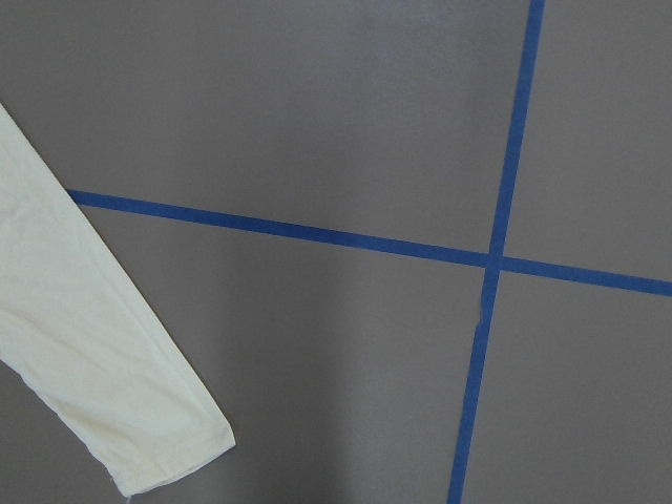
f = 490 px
- depth to the spot at x=67, y=375: 36.3 centimetres
- depth to the spot at x=361, y=119: 34.5 centimetres
- depth to the spot at x=232, y=172: 35.3 centimetres
- depth to the spot at x=543, y=368: 34.1 centimetres
- depth to the spot at x=341, y=443: 35.3 centimetres
- depth to the spot at x=21, y=200: 36.3 centimetres
- the spot at x=361, y=119 ↔ the spot at x=116, y=381 distance: 26.4 centimetres
